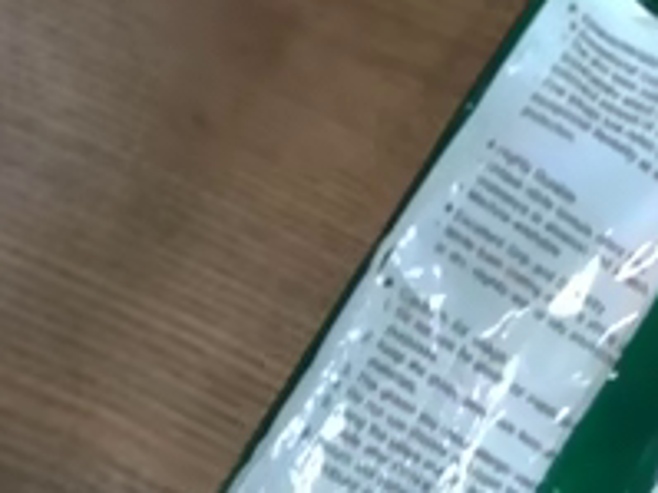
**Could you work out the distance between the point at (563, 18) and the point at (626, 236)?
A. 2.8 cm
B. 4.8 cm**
B.

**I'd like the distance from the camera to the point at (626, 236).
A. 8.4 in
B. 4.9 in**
A.

